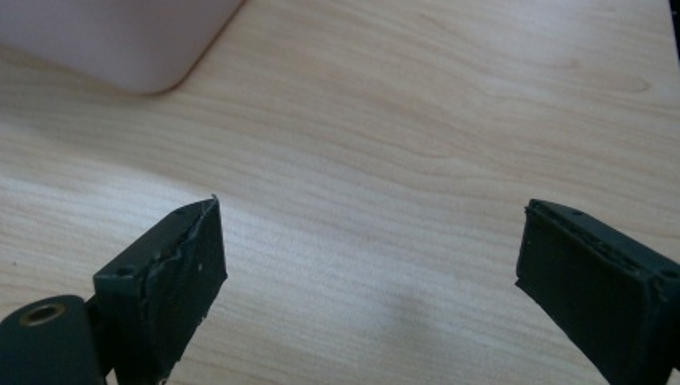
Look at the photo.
In this image, the depth of point 84,259 is roughly 13.5 centimetres.
Relative to the camera, point 486,169 sits at a depth of 16.9 centimetres.
The range from the camera to point 433,214 is 15.7 centimetres.
In this photo, of point 114,332 and point 514,31, the one closer to the camera is point 114,332.
From where the picture was taken, point 254,361 is about 12.6 centimetres away.
The depth of point 218,265 is 9.2 centimetres.
